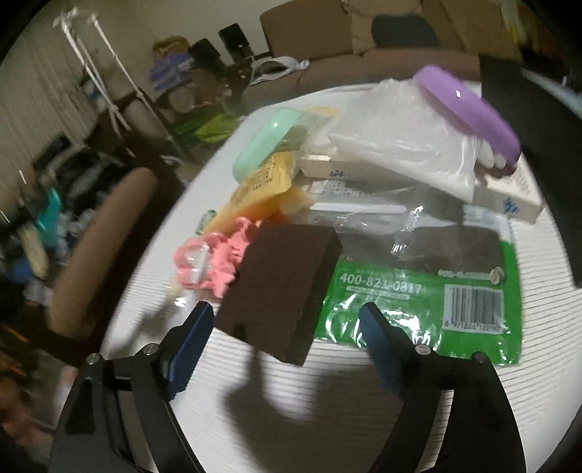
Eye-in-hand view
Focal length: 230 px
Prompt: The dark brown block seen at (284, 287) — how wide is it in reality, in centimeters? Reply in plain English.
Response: Roughly 6.7 cm.

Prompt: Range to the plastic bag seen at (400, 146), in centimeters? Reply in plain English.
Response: Somewhere near 14.9 cm.

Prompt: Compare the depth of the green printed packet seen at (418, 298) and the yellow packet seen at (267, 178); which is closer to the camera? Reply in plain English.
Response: The green printed packet is the nearer one.

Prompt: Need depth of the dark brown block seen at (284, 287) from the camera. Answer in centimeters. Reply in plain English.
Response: Approximately 14.6 cm.

